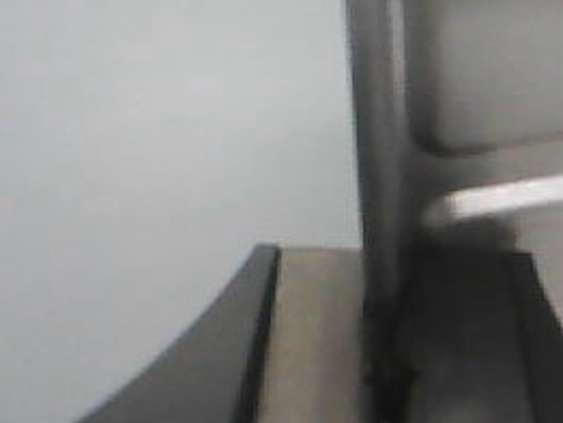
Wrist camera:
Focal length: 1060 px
(1) So how far away from us is the spot at pixel (501, 305) in this picture? Measure in inches. Round it.
Solution: 4
(2) What is the depth value of the spot at pixel (396, 385)? Measure in inches. Round it.
Solution: 4
(3) Tell me the distance between the camera and the spot at pixel (405, 123). Measure in inches. Round it.
Solution: 4
(4) Tell me the distance between the camera and the spot at pixel (415, 194). Measure in inches. Round it.
Solution: 5
(5) Give me the depth of the spot at pixel (497, 421). Measure in inches. Round it.
Solution: 4
(6) How much distance separates the camera from the spot at pixel (523, 54)? Measure in inches. Round it.
Solution: 4
(7) How much distance separates the camera from the spot at pixel (145, 402)? Measure in inches. Round it.
Solution: 3
